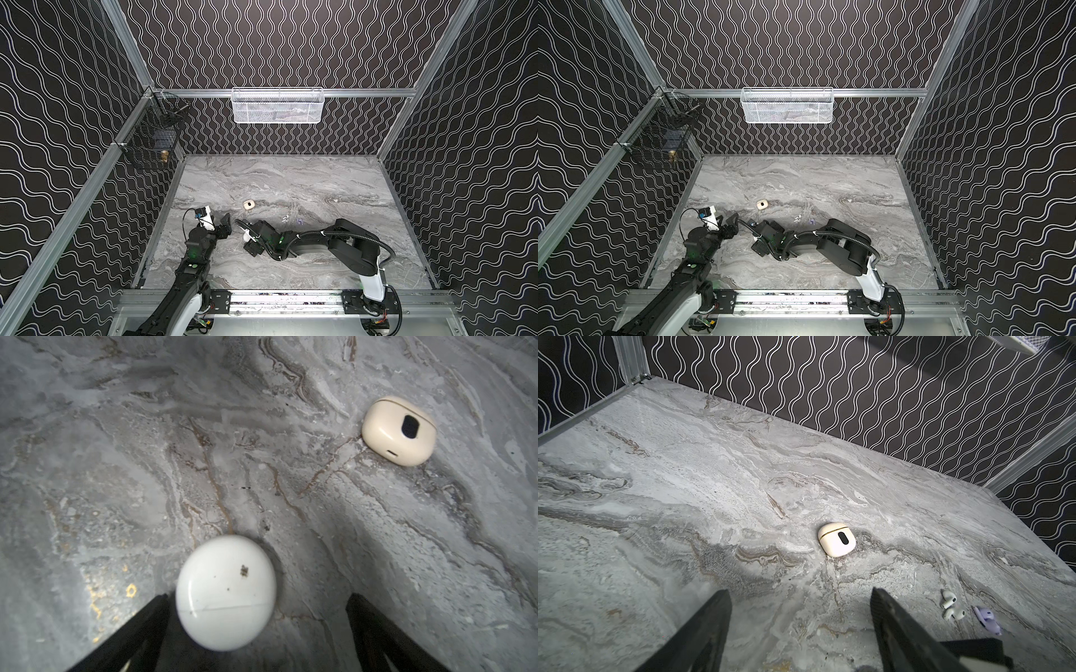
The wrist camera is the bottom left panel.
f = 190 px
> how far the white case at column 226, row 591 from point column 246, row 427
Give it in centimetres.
Roughly 10.5 cm.
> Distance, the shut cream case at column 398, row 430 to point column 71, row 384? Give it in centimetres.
Roughly 22.9 cm.
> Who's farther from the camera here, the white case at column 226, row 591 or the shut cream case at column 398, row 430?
The shut cream case.
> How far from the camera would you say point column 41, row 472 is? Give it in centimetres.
Roughly 10.8 cm.
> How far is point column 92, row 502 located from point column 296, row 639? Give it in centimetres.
Roughly 13.7 cm.
